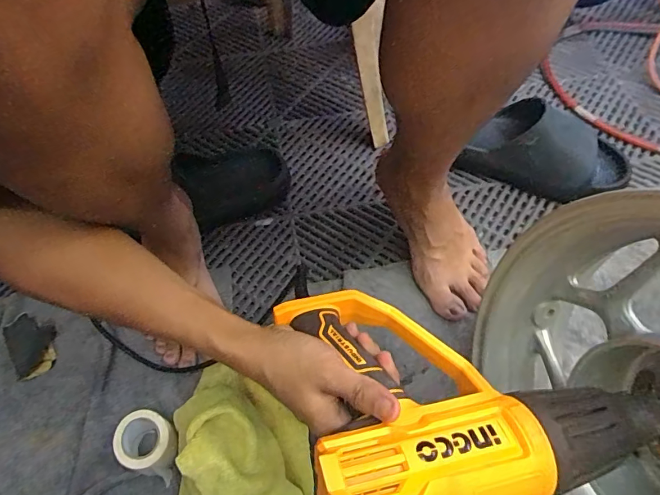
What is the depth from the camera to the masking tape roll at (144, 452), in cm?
49.0
